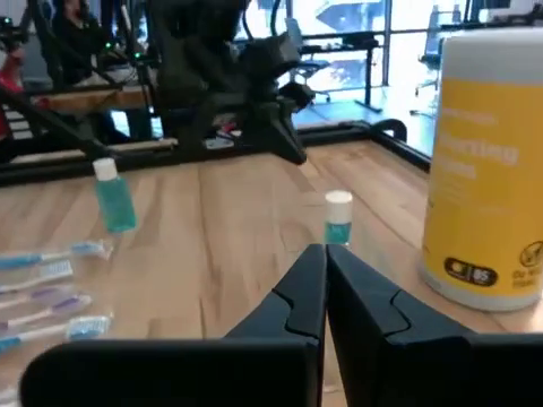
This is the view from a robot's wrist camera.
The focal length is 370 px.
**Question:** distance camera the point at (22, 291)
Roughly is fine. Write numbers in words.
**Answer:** Thirty-eight centimetres.

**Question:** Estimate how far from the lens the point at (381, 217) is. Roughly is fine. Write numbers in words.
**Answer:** Forty-six centimetres.

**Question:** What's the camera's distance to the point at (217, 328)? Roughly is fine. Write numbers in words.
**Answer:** Thirty-one centimetres.

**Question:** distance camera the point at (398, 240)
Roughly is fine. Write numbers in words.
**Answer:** Forty-one centimetres.

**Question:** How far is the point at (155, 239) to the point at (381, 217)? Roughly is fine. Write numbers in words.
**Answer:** Twenty-eight centimetres.

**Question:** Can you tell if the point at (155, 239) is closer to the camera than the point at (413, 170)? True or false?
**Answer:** True.

